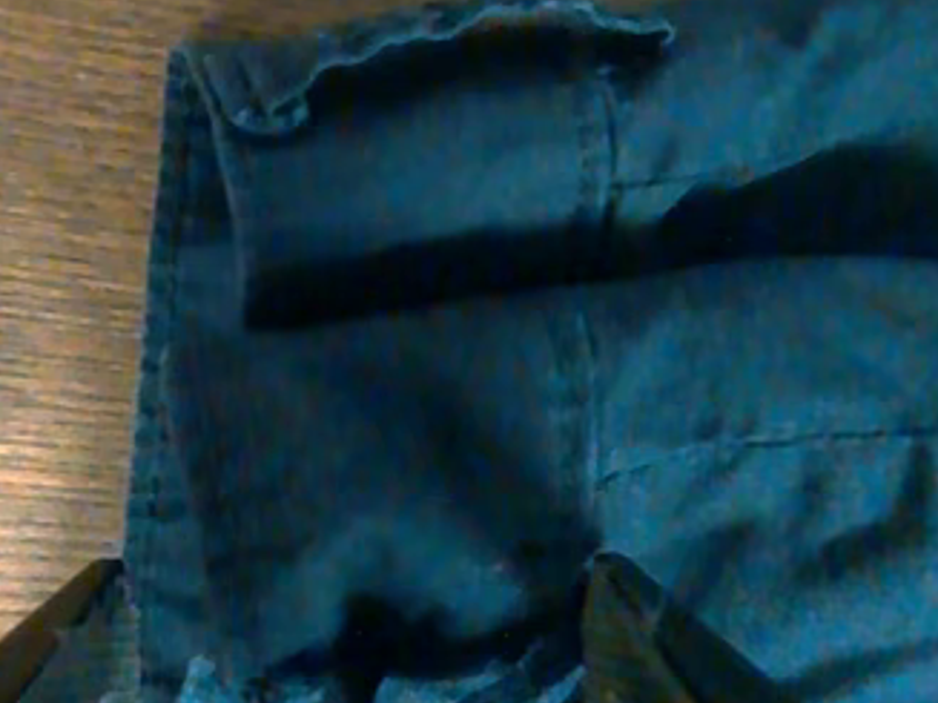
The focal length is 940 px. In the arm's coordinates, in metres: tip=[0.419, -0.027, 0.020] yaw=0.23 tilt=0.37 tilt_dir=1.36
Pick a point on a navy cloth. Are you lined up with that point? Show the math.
Navy cloth: pixel (750, 288)
Spot straight below the gripper: (354, 596)
Error right in the image ≈ 0.047 m
Error up in the image ≈ 0.031 m
Image right, in the arm's axes = (cos(yaw), sin(yaw)) = (cos(0.23), sin(0.23)) = (0.974, 0.228)
Image up, in the arm's axes = (-sin(yaw), cos(yaw)) = (-0.228, 0.974)
Move = error right × image right + error up × image up = 0.047 × (0.974, 0.228) + 0.031 × (-0.228, 0.974) = (0.039, 0.041) m
Goal = tip + move = (0.419, -0.027) + (0.039, 0.041) = (0.458, 0.014) m
Length of the move = √(0.039² + 0.041²) = 0.057 m
Lined up (within 0.02 m)? 0.057 ≥ 0.02, so no
